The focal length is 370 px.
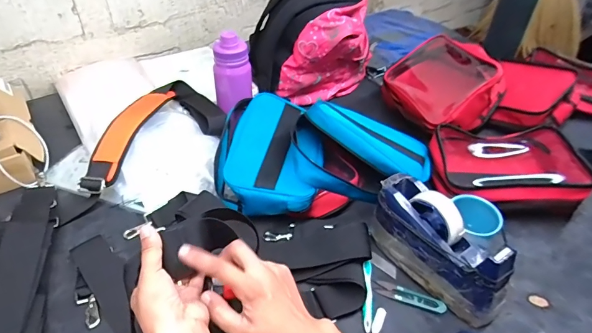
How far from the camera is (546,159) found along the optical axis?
0.729 meters

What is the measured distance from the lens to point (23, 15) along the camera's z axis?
869 millimetres

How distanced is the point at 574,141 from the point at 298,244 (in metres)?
0.743

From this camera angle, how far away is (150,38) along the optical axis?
1.081 m

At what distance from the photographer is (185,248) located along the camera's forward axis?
361 mm

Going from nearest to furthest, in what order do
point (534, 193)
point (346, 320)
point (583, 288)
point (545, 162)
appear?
point (346, 320)
point (583, 288)
point (534, 193)
point (545, 162)

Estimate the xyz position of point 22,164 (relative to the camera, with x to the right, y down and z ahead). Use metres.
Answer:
(-0.518, -0.005, 0.666)

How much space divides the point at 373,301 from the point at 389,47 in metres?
0.884

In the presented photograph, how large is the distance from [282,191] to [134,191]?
0.944 feet

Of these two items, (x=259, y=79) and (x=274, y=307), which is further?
(x=259, y=79)

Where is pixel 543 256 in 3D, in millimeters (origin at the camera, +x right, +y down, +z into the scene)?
(396, 144, 616)

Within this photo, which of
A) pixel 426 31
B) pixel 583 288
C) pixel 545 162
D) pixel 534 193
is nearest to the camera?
pixel 583 288

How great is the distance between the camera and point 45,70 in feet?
3.122

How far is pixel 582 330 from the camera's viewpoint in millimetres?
519

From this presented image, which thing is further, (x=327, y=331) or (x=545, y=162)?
(x=545, y=162)

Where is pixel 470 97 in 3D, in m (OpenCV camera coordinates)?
(0.331, -0.132, 0.715)

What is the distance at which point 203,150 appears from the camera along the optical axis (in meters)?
0.696

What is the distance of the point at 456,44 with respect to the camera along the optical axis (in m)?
0.812

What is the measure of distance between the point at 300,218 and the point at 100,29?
794 millimetres

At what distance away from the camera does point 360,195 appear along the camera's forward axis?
0.610 meters

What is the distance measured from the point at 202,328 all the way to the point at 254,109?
1.523 feet

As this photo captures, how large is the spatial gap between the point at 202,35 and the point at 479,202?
967 millimetres

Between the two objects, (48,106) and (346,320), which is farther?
(48,106)
